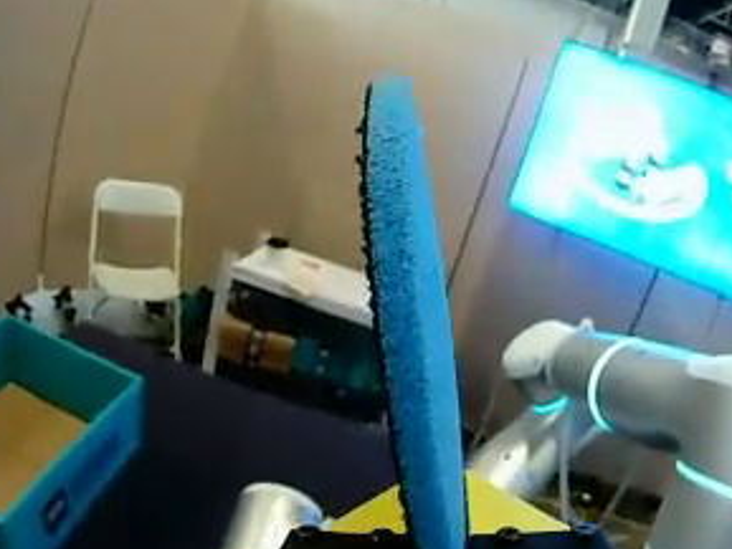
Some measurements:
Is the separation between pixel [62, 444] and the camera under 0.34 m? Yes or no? No
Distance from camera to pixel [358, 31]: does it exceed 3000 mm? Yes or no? No
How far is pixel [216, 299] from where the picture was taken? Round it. Around 196 cm.
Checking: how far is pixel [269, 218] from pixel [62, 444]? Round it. That's roughly 187 cm.
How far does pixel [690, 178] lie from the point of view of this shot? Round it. Roughly 152 cm.
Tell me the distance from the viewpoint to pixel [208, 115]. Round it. Somewhere near 257 cm.
